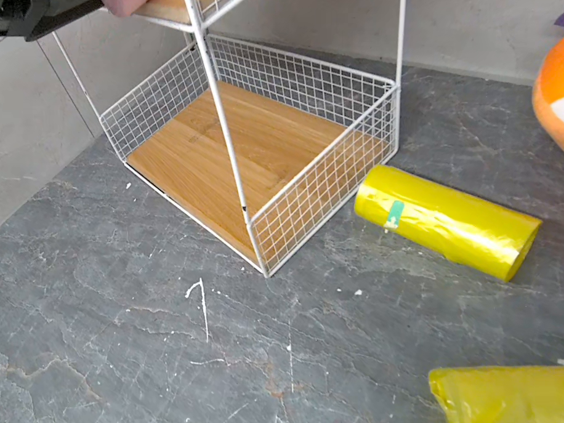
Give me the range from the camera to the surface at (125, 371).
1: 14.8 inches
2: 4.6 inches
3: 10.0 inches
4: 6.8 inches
1
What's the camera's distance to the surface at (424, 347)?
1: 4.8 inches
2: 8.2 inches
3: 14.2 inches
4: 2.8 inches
3
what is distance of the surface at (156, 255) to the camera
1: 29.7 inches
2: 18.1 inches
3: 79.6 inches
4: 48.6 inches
2
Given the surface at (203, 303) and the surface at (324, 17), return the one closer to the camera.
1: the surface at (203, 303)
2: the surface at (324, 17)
1
